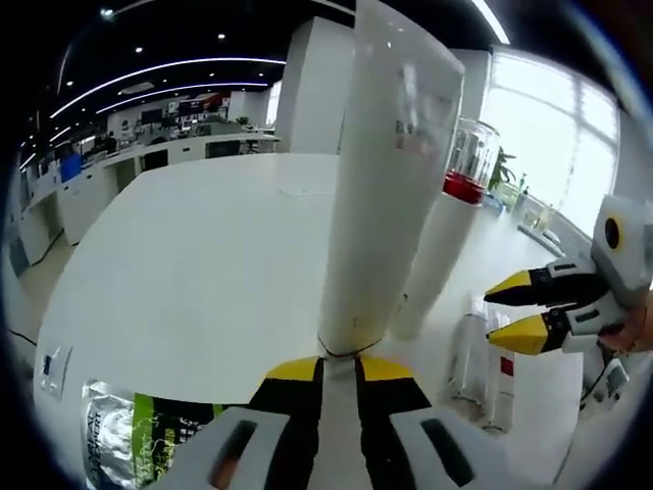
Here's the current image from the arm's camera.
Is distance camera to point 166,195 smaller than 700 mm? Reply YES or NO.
YES
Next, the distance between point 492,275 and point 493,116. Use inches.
Best guess: 91.8 in.
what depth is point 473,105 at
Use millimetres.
1514 mm or so.
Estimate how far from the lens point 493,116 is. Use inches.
The depth is 55.7 in.
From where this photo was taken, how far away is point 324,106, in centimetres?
The camera is 216.4 cm from point 324,106.
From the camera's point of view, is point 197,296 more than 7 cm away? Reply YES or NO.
YES
